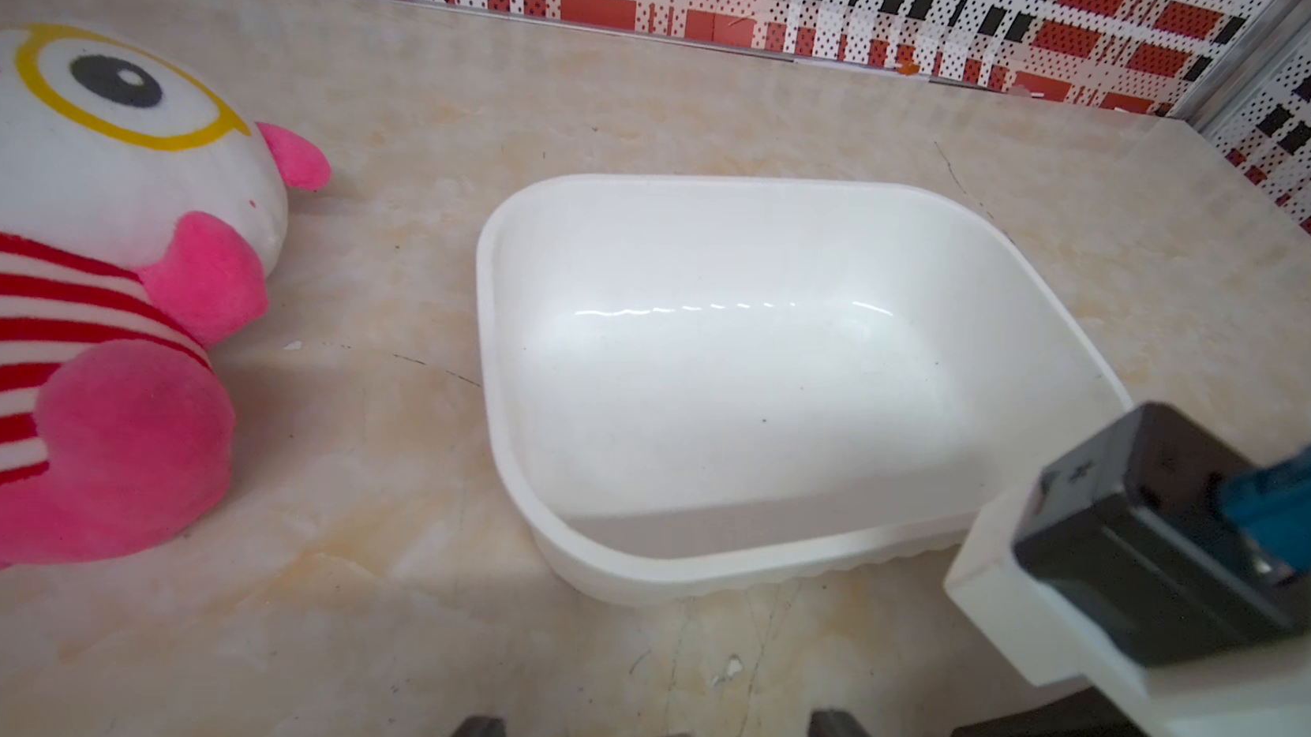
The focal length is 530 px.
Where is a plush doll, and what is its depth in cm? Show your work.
Pixel: (91, 200)
Opposite edges: (109, 37), (109, 556)
Apparent size = 556 - 37 = 519 px
True size ≈ 16.0 cm
Depth = focal length * true size / apparent size = 530 * 16.0 / 519 = 16.3 cm
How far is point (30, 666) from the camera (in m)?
0.158
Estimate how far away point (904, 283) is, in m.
0.292
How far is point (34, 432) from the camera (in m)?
0.137
